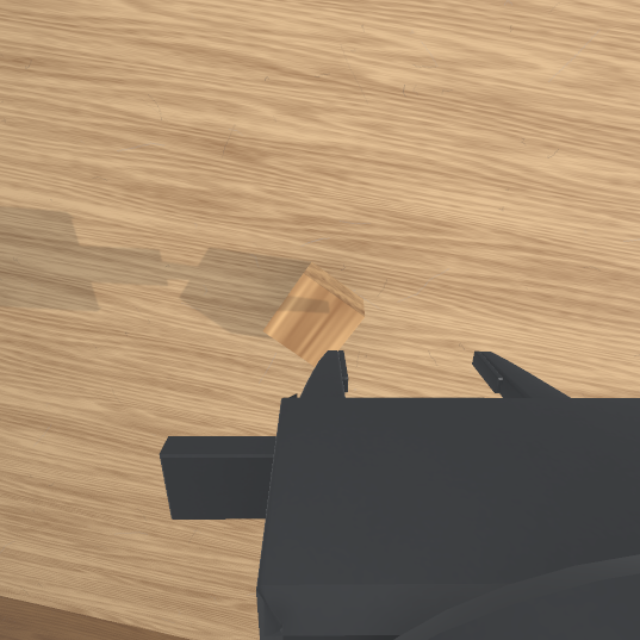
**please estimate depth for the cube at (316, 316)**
16.7 centimetres.

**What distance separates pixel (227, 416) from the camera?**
22.6 centimetres.

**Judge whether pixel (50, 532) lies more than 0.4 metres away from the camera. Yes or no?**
No.

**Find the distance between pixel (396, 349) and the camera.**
20.4 centimetres.

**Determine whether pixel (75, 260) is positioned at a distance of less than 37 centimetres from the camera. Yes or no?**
Yes.

